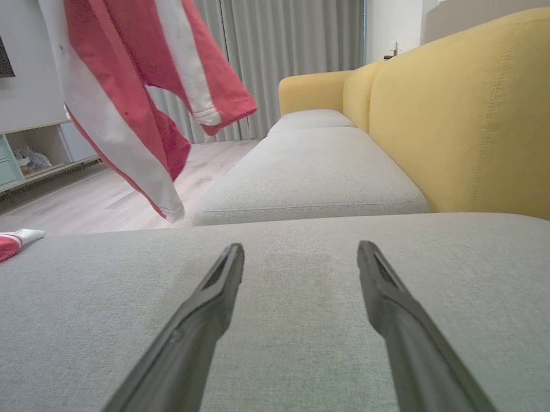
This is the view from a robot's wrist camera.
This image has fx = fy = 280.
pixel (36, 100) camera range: 2.598 m
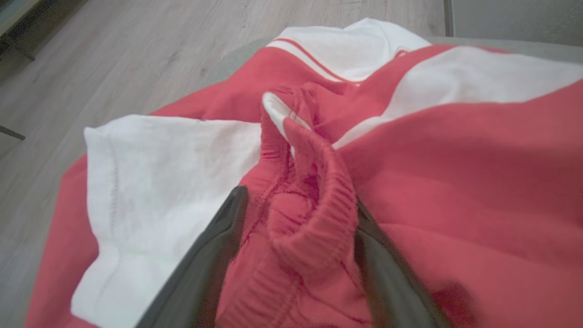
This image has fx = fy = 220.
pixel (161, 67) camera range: 0.874 m
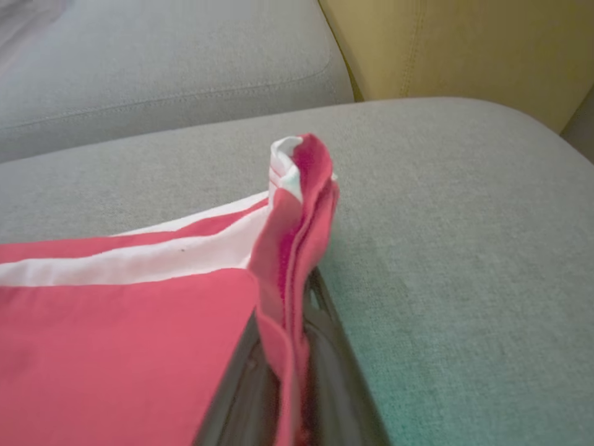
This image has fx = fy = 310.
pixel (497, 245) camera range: 0.181 m
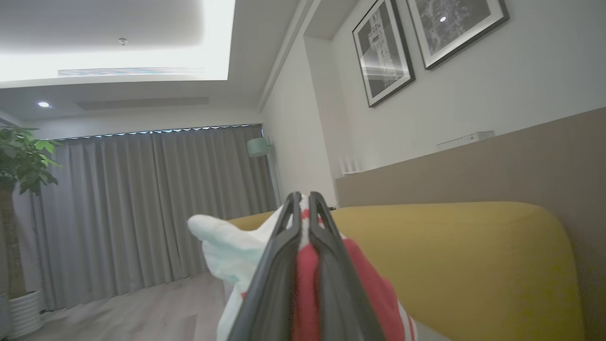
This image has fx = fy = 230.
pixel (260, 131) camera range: 3.741 m
